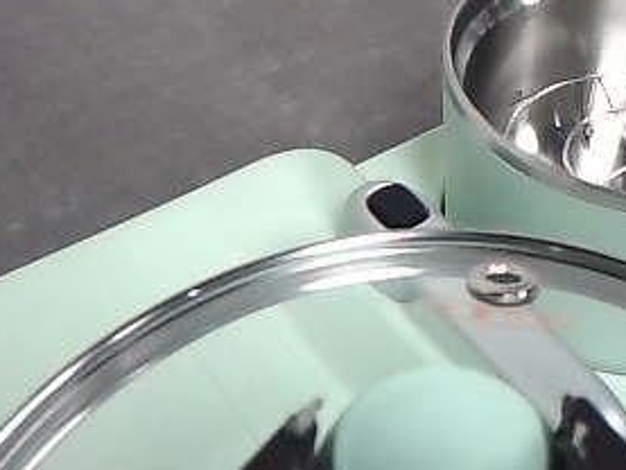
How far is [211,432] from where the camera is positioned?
13.12 inches

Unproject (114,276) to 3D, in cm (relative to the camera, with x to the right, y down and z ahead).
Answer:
(-7.1, 1.5, 38.2)

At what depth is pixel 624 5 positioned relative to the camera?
1.378ft

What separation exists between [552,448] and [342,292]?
0.256 meters

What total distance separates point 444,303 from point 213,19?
1.500ft

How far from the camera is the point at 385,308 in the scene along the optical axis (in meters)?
0.359

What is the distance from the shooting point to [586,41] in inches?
16.71

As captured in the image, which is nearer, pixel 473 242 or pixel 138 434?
pixel 473 242

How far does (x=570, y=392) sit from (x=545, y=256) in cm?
10.1

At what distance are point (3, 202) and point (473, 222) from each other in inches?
10.27

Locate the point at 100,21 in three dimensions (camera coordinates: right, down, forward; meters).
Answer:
(-0.126, -0.129, 0.634)

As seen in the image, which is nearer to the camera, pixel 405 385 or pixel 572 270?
pixel 405 385

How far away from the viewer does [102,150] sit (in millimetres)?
556

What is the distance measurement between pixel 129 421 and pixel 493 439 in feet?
0.771

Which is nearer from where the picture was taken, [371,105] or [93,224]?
[93,224]

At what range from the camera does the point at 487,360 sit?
12.69 inches

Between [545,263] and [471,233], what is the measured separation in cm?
1.6

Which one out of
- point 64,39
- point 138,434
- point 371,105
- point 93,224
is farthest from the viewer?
point 64,39

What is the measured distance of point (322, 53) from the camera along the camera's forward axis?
1.974 feet

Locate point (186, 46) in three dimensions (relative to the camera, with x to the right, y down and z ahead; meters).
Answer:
(-0.073, -0.111, 0.612)

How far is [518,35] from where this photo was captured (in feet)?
1.335

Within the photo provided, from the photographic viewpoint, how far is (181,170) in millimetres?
541

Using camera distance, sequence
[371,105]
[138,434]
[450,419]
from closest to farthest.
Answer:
1. [450,419]
2. [138,434]
3. [371,105]
